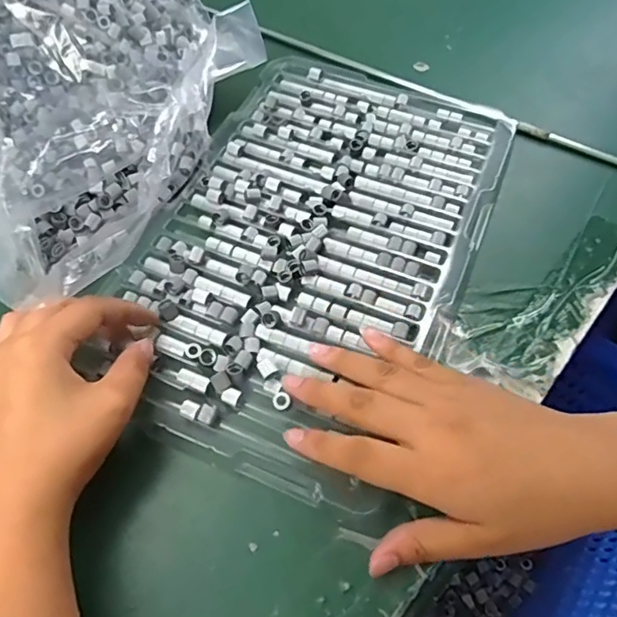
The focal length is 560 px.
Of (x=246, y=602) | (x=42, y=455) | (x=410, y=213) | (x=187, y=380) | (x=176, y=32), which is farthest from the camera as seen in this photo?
(x=176, y=32)

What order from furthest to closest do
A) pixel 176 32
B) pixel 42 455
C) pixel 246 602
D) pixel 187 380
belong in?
1. pixel 176 32
2. pixel 187 380
3. pixel 246 602
4. pixel 42 455

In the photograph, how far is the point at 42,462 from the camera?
231 mm

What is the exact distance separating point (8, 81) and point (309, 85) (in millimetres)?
214

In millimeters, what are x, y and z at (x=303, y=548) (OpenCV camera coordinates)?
(-2, 114, 268)

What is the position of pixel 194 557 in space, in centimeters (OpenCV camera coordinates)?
(-5.4, 11.8, 26.8)

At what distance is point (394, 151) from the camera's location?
1.291 feet

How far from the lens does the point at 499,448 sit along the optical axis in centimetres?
23.9

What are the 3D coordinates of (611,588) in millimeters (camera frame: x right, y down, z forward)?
(190, 176, 354)

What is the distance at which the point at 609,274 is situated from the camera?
0.347 meters

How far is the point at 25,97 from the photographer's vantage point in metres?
0.381

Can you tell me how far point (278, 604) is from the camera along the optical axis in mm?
256

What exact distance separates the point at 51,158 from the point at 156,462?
0.734 feet

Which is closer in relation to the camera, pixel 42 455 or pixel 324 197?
pixel 42 455

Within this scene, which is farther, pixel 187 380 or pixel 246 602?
pixel 187 380

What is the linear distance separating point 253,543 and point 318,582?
35 mm

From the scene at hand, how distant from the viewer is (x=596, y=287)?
0.341 m

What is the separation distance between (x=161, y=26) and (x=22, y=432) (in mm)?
308

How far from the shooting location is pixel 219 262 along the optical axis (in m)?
0.346

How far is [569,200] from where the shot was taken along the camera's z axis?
38.1 centimetres

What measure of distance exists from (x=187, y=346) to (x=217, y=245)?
0.240ft

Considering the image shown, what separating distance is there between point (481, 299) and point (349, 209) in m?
0.102

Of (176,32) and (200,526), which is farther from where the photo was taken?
(176,32)
